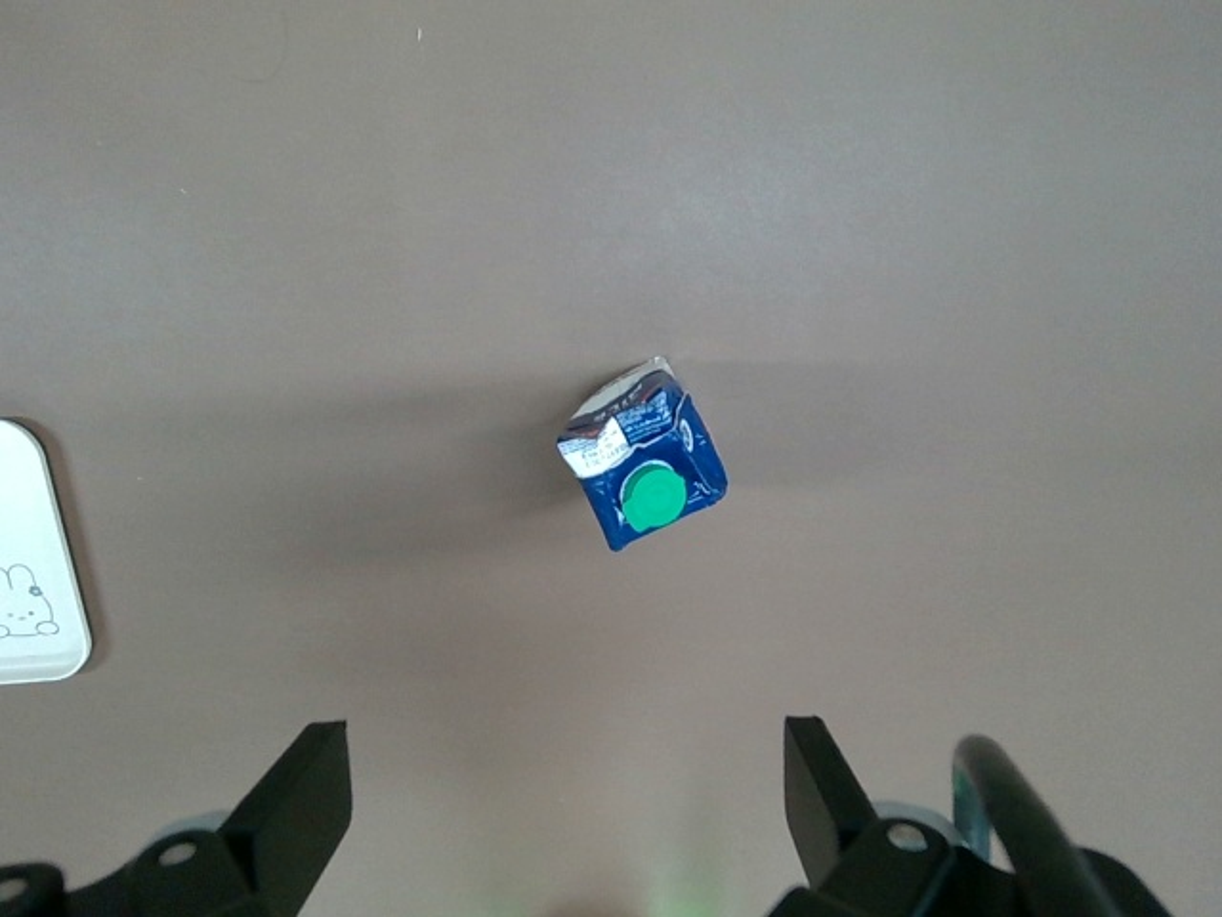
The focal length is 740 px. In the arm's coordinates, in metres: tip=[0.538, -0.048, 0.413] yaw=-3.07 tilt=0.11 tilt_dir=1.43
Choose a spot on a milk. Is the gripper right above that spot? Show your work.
Milk: pixel (648, 480)
Where the gripper would land: (599, 488)
Gap right in the picture ≈ 0.024 m
Gap up in the picture ≈ 0.004 m
Picture right, in the arm's axes = (cos(yaw), sin(yaw)) = (cos(-3.07), sin(-3.07)) = (-0.997, -0.072)
Picture up, in the arm's axes = (-sin(yaw), cos(yaw)) = (0.072, -0.997)
Move = gap right · picture right + gap up · picture up = 0.024 · (-0.997, -0.072) + 0.004 · (0.072, -0.997) = (-0.024, -0.006) m
Target = tip + move = (0.538, -0.048) + (-0.024, -0.006) = (0.514, -0.054) m
Distance to move = √((-0.024)² + (-0.006)²) = 0.025 m
Lined up (within 0.02 m)? 0.025 ≥ 0.02, so no
